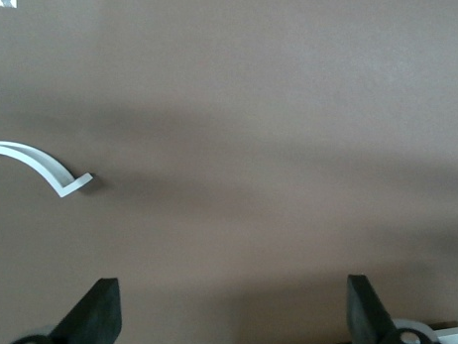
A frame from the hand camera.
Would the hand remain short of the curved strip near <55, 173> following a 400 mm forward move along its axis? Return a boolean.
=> false
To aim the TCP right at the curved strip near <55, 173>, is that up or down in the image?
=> Go up.
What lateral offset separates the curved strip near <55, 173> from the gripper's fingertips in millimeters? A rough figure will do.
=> Probably 186 mm left.
